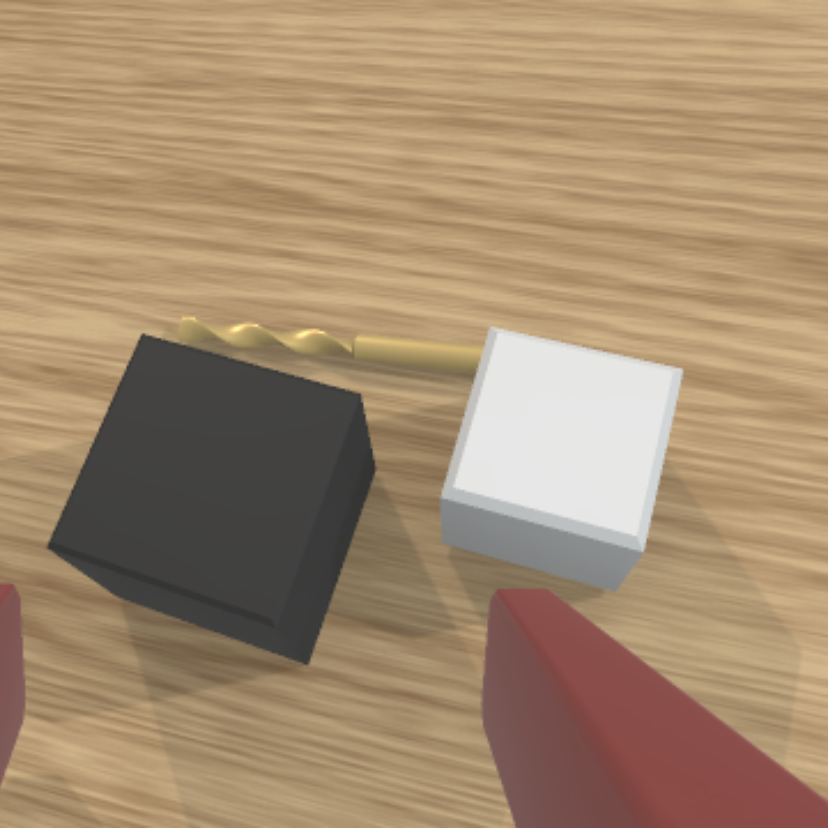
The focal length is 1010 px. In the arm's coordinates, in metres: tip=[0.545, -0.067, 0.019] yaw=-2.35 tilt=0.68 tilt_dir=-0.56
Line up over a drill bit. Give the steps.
Drill bit: at (332, 343)
Spot straight below the gripper: (319, 710)
Error right in the image: about 0.005 m
Error up in the image: about 0.064 m
Image right, in the arm's axes = (cos(yaw), sin(yaw)) = (cos(-2.35), sin(-2.35)) = (-0.703, -0.711)
Image up, in the arm's axes = (-sin(yaw), cos(yaw)) = (0.711, -0.703)
Move = error right * image right + error up * image up = 0.005 * (-0.703, -0.711) + 0.064 * (0.711, -0.703) = (0.042, -0.049) m
Goal = tip + move = (0.545, -0.067) + (0.042, -0.049) = (0.587, -0.116) m
Distance to move = sqrt(0.042^2 + (-0.049)^2) = 0.065 m
Lined up before the move (within 0.02 m)? 0.065 >= 0.02, so no
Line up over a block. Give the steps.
Block: at (560, 458)
Spot straight below the gripper: (319, 710)
Error right in the image: about 0.038 m
Error up in the image: about 0.031 m
Image right, in the arm's axes = (cos(yaw), sin(yaw)) = (cos(-2.35), sin(-2.35)) = (-0.703, -0.711)
Image up, in the arm's axes = (-sin(yaw), cos(yaw)) = (0.711, -0.703)
Move = error right * image right + error up * image up = 0.038 * (-0.703, -0.711) + 0.031 * (0.711, -0.703) = (-0.005, -0.049) m
Goal = tip + move = (0.545, -0.067) + (-0.005, -0.049) = (0.540, -0.116) m
Distance to move = sqrt((-0.005)^2 + (-0.049)^2) = 0.049 m
Lined up before the move (within 0.02 m)? 0.049 >= 0.02, so no
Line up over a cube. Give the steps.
Cube: at (221, 495)
Spot straight below the gripper: (319, 710)
Error right in the image: about -0.009 m
Error up in the image: about 0.026 m
Image right, in the arm's axes = (cos(yaw), sin(yaw)) = (cos(-2.35), sin(-2.35)) = (-0.703, -0.711)
Image up, in the arm's axes = (-sin(yaw), cos(yaw)) = (0.711, -0.703)
Move = error right * image right + error up * image up = -0.009 * (-0.703, -0.711) + 0.026 * (0.711, -0.703) = (0.025, -0.012) m
Goal = tip + move = (0.545, -0.067) + (0.025, -0.012) = (0.570, -0.079) m
Distance to move = sqrt(0.025^2 + (-0.012)^2) = 0.028 m
Lined up before the move (within 0.02 m)? 0.028 >= 0.02, so no
